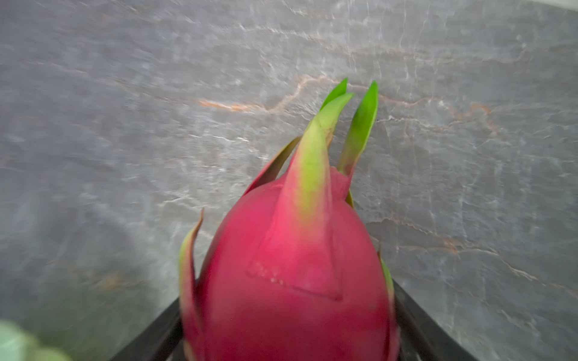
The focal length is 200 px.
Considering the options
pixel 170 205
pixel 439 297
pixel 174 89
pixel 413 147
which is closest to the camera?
pixel 439 297

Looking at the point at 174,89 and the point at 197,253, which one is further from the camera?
the point at 174,89

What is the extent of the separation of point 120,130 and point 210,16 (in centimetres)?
14.7

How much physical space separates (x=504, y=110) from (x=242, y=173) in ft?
0.680

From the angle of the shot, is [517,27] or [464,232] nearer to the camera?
[464,232]

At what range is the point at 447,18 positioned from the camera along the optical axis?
17.4cm

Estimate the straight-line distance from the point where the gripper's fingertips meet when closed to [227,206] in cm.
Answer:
9.6

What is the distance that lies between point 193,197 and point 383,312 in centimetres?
16.1

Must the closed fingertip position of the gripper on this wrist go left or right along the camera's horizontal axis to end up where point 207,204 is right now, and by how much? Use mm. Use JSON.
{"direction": "left", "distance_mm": 71}

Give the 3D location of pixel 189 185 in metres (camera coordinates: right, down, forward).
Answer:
(-0.090, 0.009, 0.180)

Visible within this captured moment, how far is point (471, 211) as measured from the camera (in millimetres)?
141

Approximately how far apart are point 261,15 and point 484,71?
0.667ft

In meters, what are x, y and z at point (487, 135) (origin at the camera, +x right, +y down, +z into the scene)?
(0.145, -0.027, 0.149)

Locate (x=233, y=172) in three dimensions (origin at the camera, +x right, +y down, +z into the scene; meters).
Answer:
(-0.050, -0.002, 0.176)

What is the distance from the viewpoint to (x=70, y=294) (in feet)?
0.581

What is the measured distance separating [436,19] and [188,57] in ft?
0.776

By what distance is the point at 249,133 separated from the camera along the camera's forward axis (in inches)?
7.14

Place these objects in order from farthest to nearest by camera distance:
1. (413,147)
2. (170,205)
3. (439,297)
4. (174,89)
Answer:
(174,89)
(170,205)
(413,147)
(439,297)

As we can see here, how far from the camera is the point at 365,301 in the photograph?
0.224 ft

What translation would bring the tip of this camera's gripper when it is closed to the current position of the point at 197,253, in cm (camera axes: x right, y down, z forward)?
(-7.6, 1.0, 7.2)

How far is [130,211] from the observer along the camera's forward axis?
0.605 ft

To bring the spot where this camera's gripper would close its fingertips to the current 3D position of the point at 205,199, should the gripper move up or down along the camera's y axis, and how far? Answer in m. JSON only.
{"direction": "up", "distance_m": 0.030}

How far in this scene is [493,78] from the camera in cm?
15.7

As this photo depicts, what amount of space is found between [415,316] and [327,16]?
0.225 meters

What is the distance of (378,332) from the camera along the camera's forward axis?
6.8 cm

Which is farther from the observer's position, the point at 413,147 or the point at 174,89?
the point at 174,89

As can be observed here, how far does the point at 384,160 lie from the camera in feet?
0.517
